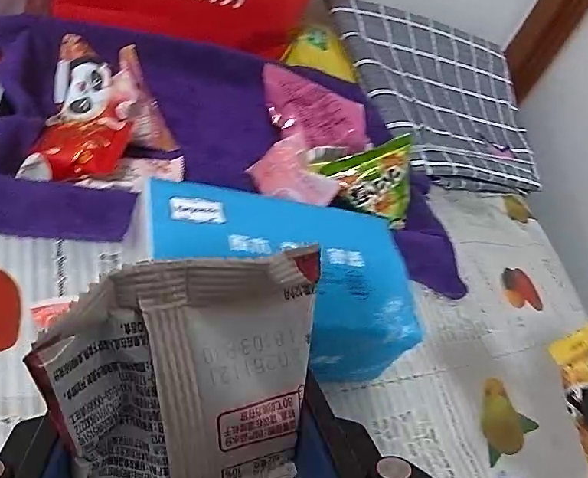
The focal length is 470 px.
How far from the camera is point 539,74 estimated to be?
0.692m

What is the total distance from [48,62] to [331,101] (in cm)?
23.2

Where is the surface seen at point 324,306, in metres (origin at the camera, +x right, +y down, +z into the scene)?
(0.015, 0.033, 0.228)

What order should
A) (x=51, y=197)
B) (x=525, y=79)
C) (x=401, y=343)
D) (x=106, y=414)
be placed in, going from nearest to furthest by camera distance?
1. (x=106, y=414)
2. (x=51, y=197)
3. (x=401, y=343)
4. (x=525, y=79)

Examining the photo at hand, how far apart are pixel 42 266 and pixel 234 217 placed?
109 mm

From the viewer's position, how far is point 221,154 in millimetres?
355

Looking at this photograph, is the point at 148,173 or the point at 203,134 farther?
the point at 203,134

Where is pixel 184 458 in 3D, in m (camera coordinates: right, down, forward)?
(-0.021, 0.046, 0.088)

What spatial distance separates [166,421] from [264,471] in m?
0.030

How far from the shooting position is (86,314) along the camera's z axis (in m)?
0.074

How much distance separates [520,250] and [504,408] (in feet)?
0.766

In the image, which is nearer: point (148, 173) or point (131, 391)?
point (131, 391)

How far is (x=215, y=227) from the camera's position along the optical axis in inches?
8.85

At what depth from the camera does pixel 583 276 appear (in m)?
0.659

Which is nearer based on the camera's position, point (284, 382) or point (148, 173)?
point (284, 382)

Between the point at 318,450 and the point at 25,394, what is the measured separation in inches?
6.45

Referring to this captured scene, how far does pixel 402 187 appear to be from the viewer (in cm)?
35.7

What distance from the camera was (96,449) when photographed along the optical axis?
8.1 centimetres

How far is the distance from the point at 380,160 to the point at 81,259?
0.731 ft

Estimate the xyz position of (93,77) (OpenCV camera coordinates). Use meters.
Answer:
(-0.126, -0.107, 0.274)

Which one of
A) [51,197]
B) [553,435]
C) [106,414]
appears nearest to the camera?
[106,414]

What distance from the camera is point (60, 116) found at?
10.69 inches

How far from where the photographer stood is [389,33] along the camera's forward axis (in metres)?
0.524
